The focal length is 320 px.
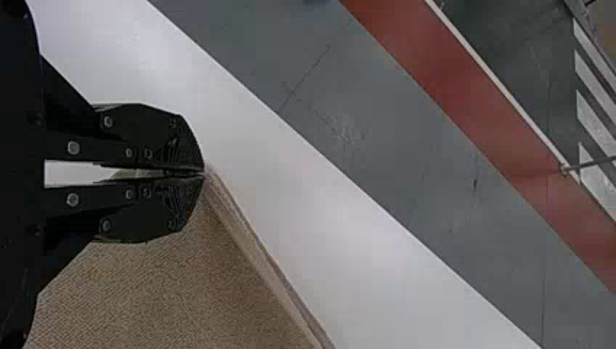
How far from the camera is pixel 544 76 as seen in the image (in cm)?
328.7

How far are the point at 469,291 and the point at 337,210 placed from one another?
0.235 meters

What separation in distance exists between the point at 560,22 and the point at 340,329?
221.79 inches

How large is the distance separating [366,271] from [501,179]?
2.219 meters

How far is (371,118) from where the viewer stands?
5.334ft

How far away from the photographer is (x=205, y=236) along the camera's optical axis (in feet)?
0.859

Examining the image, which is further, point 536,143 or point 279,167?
point 536,143

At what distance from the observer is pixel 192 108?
11.59 inches

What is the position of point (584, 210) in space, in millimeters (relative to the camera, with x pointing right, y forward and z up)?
(2458, 2766, -329)

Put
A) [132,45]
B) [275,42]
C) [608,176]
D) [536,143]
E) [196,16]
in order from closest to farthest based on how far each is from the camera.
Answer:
[132,45], [196,16], [275,42], [536,143], [608,176]

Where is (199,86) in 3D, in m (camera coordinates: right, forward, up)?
(-0.105, 0.305, 0.084)

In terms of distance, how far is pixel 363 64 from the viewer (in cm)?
173.5

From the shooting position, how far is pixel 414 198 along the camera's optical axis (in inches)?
63.75

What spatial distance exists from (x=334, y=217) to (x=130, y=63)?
9.68 inches

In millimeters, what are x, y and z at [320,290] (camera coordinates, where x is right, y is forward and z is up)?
(12, 308, -115)

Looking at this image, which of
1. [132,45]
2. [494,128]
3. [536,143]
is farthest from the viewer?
[536,143]

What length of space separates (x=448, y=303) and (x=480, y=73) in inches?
102.19

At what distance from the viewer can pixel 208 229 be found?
0.870 ft

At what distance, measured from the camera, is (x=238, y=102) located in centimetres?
32.2

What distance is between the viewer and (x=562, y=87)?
3487mm

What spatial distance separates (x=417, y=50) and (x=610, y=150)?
10.871 ft

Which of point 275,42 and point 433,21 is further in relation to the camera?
point 433,21

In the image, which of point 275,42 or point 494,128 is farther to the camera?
point 494,128
